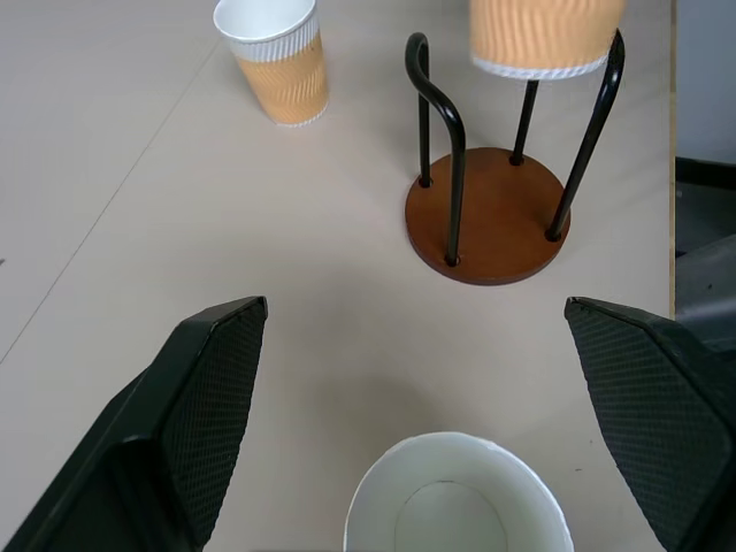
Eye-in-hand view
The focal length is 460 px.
Seen from the camera, which is farther off, point (x=557, y=219) or point (x=274, y=283)? Answer: Point (x=274, y=283).
Please identify which of point (x=422, y=128) and point (x=59, y=306) is nearest the camera. Answer: Point (x=422, y=128).
What is the distance between point (x=269, y=215) and point (x=262, y=166), measured point to point, in mm? Answer: About 49 millimeters.
Estimate depth: point (x=466, y=373). [mm] Answer: About 259 millimeters.
How far from the camera would you say point (x=262, y=166) is, in mm? Answer: About 354 millimeters.
